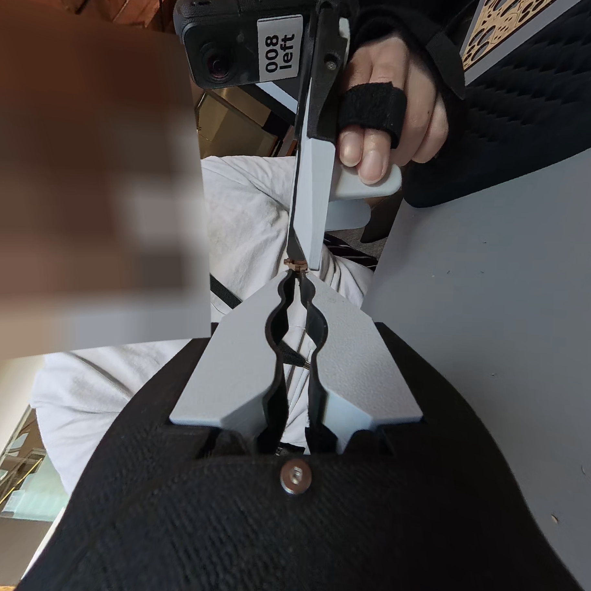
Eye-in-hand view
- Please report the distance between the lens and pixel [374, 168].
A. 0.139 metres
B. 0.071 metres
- A
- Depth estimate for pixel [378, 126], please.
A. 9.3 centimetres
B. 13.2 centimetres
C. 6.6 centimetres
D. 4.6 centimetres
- B
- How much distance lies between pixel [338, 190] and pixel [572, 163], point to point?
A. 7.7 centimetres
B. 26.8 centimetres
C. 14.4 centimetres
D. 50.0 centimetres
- C
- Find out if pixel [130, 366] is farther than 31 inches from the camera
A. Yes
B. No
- B
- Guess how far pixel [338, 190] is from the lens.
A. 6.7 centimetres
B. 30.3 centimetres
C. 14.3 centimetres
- C
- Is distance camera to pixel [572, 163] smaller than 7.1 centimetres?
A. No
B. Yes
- A
